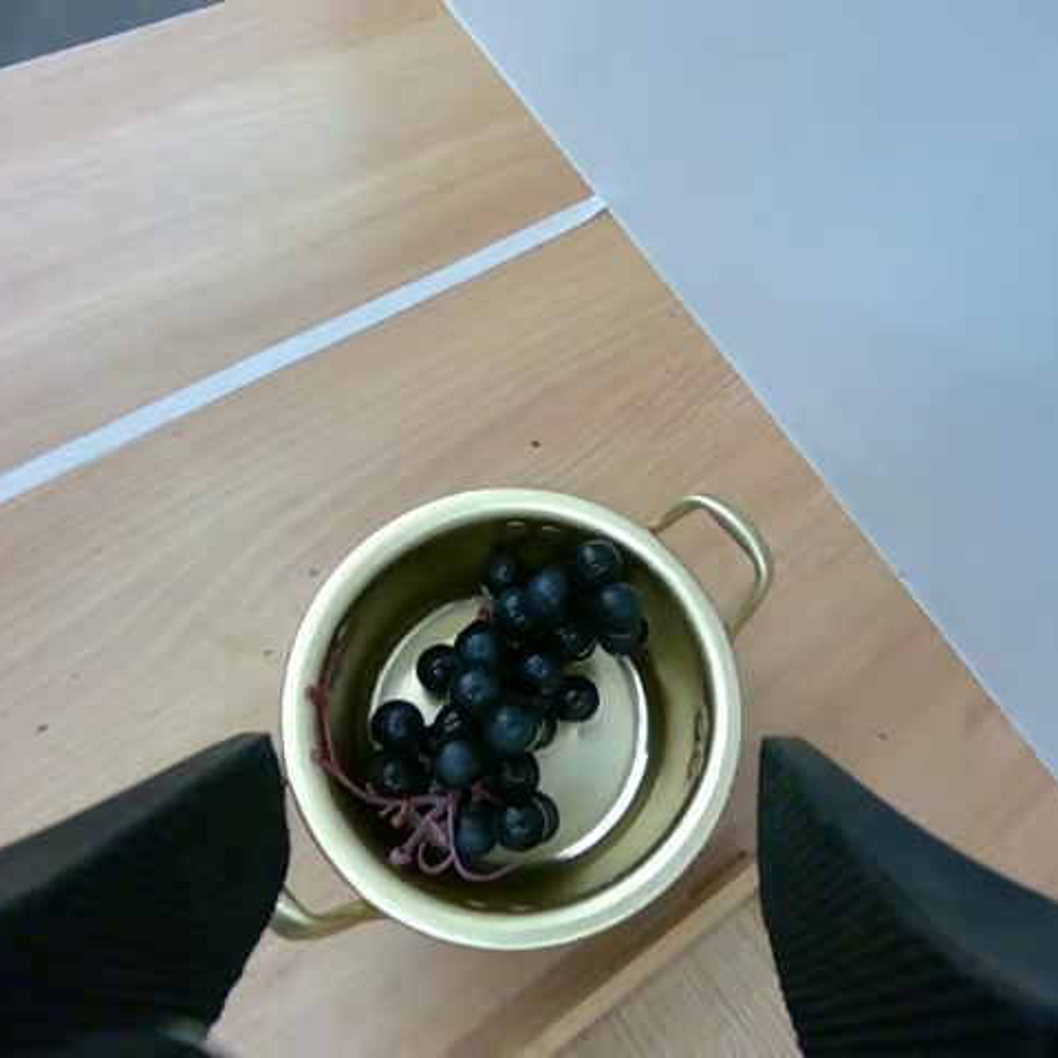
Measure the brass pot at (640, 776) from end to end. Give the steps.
Physical size ≈ 16.3 cm
Edges: (514, 949), (531, 493)
Apparent size = sqrt((531 - 514)^2 + (949 - 493)^2) = 456 px
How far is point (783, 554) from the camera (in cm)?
42.8
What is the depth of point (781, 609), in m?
0.417
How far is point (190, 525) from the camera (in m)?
0.383
